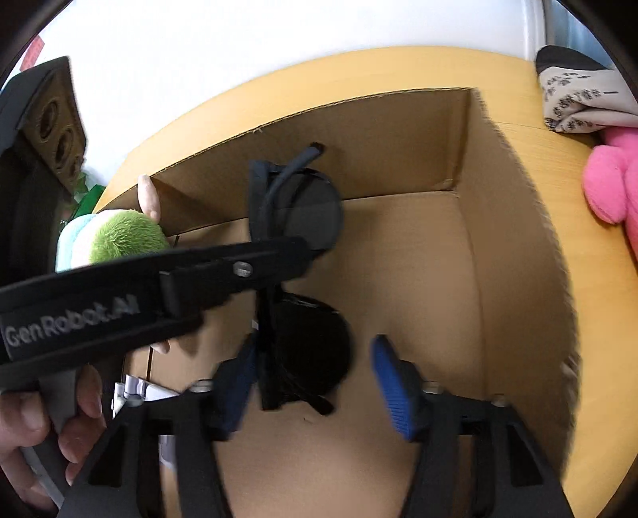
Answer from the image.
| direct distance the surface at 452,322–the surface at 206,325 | 19.0cm |
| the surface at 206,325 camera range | 19.2cm |
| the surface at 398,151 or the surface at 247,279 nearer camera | The surface at 247,279 |
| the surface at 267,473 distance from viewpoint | 12.8cm |
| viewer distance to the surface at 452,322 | 13.5cm |
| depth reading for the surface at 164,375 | 18.6cm |
